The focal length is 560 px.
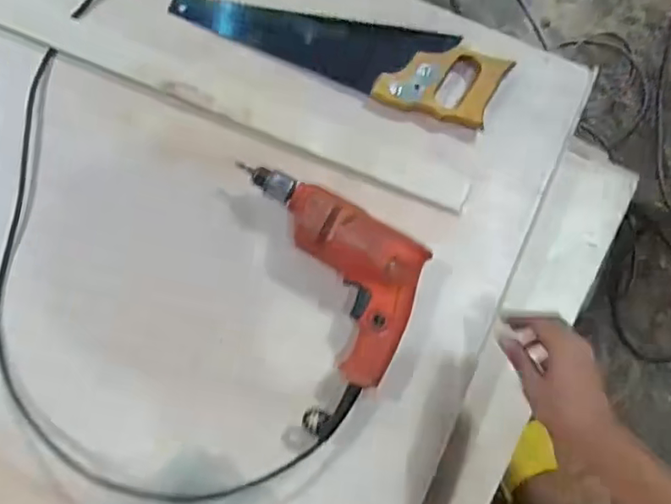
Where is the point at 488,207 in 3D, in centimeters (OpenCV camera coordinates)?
(18.1, -5.2, 66.7)

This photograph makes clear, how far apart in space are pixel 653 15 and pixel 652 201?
37.8cm

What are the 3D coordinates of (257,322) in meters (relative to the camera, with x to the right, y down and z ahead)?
(-0.091, 0.082, 0.659)

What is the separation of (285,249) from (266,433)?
0.209 m

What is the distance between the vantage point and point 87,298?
638 millimetres

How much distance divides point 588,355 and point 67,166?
0.594m

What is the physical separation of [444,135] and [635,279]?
1.883 ft

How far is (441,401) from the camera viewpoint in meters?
0.638

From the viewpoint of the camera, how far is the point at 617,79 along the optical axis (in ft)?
3.552

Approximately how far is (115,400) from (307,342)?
21.9 cm

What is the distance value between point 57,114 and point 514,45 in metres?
0.545

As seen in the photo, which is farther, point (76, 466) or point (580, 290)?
point (580, 290)

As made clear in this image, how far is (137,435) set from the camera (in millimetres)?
611

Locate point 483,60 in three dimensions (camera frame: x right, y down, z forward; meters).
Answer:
(0.174, -0.224, 0.666)

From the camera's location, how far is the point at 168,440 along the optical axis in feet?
2.013

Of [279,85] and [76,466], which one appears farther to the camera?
[279,85]

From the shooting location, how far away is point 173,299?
0.649 m

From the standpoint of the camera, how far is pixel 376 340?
604 millimetres

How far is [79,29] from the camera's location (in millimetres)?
701

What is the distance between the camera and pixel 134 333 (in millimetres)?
634
